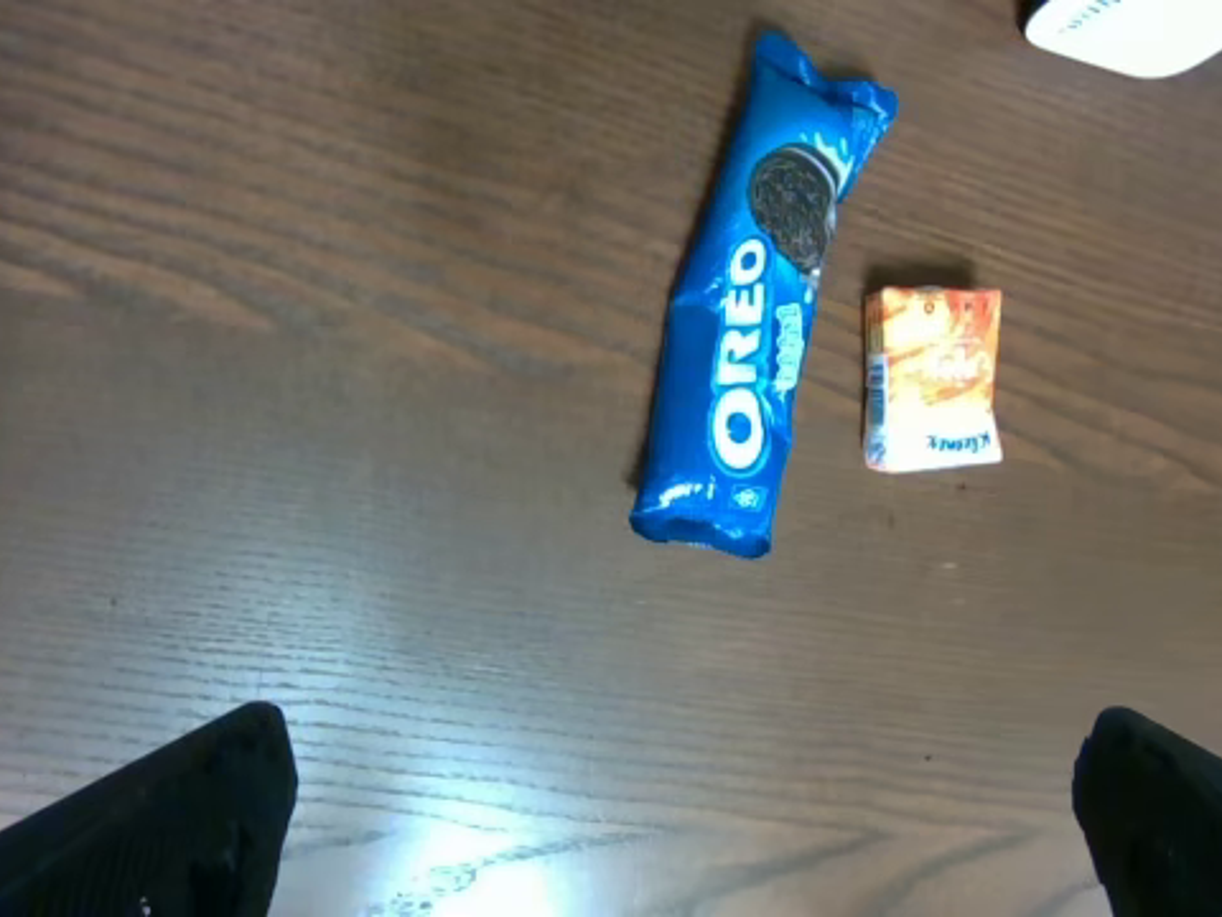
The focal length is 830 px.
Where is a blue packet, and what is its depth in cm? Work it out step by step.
Pixel: (757, 291)
Edge pixels: (685, 542), (821, 75)
Size in the image = √((821 - 685)² + (542 - 75)²) = 486 px
True size ≈ 18.8 cm
Distance from the camera = focal length × true size / size in the image = 830 × 18.8 / 486 = 32.1 cm
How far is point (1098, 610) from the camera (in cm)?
40.4
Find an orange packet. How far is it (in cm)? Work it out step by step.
Pixel: (935, 378)
Edge pixels: (930, 285), (933, 469)
Size in the image = √((933 - 930)² + (469 - 285)²) = 184 px
True size ≈ 7.4 cm
Distance from the camera = focal length × true size / size in the image = 830 × 7.4 / 184 = 33.4 cm
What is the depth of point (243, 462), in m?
0.292
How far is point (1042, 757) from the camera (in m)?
0.402
